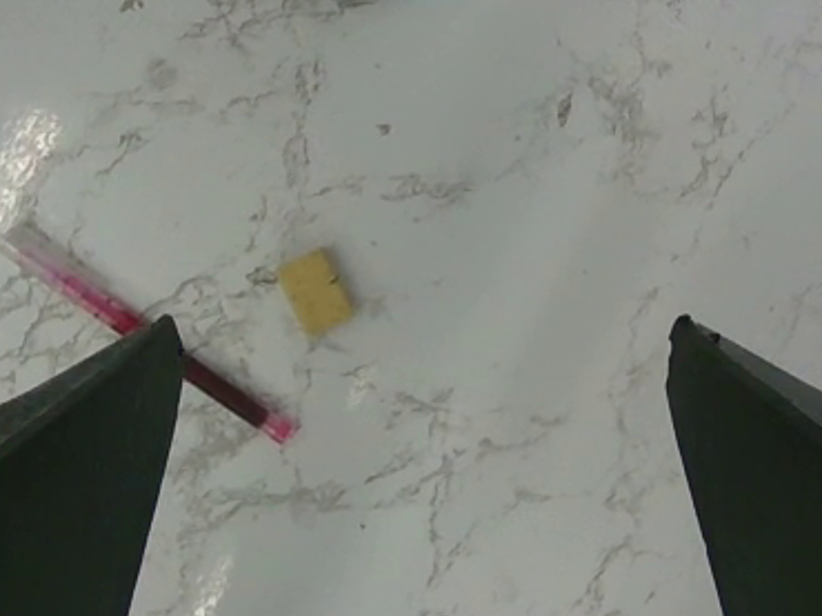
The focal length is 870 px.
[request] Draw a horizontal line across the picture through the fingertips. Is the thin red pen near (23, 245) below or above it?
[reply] The thin red pen near (23, 245) appears above the fingertips in the picture.
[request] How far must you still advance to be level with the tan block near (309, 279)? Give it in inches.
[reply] To be level with the tan block near (309, 279), the gripper must still advance 5.4 inches.
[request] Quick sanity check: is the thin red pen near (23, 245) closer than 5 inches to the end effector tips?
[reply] no
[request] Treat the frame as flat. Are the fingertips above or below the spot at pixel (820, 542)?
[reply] In the frame, the fingertips are above the spot at pixel (820, 542).
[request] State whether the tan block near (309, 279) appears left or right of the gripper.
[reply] From the hand's current position, the tan block near (309, 279) is to the left.
